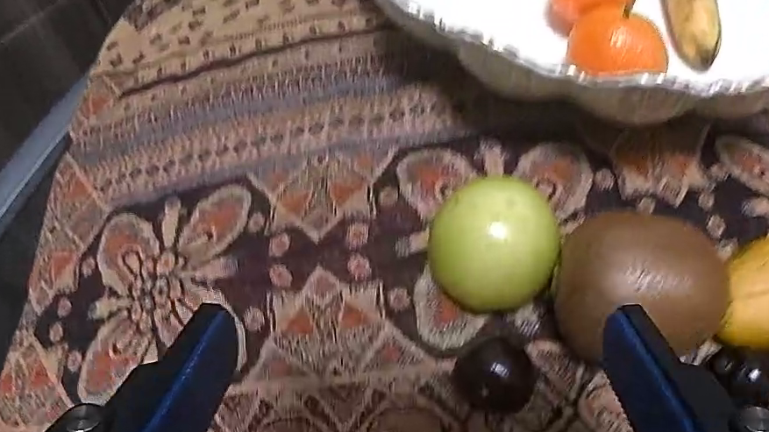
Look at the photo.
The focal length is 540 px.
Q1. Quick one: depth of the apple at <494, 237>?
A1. around 173 mm

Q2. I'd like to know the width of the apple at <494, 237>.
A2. around 46 mm

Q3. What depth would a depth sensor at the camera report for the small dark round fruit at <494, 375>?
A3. around 162 mm

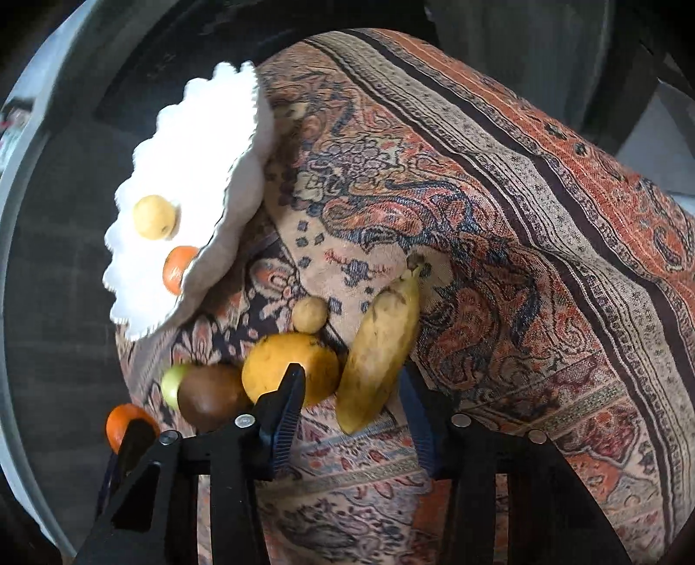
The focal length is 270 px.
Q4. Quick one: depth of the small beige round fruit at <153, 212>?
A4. around 216 mm

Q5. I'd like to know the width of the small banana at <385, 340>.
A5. around 29 mm

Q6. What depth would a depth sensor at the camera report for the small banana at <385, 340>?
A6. around 129 mm

